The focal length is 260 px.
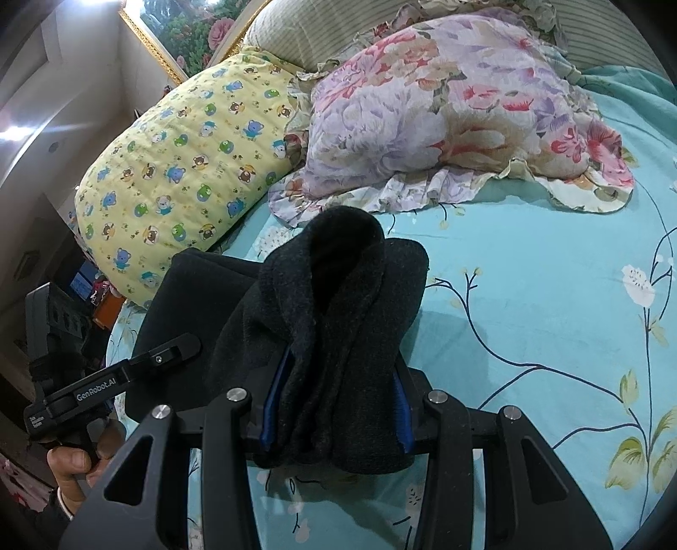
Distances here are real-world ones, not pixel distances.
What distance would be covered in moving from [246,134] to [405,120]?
0.901ft

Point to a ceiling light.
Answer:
(95, 5)

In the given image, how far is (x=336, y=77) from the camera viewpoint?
0.993 feet

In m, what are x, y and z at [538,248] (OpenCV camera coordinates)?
(0.148, -0.022, 0.148)

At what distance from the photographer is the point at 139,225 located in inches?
13.03

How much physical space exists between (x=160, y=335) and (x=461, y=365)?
0.235 metres

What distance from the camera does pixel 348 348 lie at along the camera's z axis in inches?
3.77

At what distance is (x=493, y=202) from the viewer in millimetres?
193

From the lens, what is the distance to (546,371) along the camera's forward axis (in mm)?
106

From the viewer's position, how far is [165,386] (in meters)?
0.158

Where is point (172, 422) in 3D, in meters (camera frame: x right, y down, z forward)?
(-0.050, 0.043, 0.058)

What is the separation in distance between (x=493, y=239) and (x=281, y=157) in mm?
349

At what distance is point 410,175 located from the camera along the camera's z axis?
265 millimetres

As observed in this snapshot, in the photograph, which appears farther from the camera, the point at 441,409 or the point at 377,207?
the point at 377,207

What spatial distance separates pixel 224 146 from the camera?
14.37 inches

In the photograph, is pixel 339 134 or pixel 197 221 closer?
pixel 339 134

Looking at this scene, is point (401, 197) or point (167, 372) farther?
point (401, 197)

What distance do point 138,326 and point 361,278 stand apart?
0.445 m
